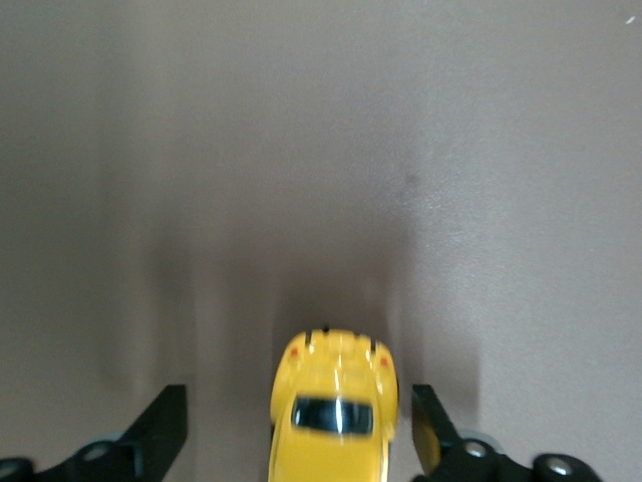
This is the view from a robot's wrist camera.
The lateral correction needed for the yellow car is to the right.
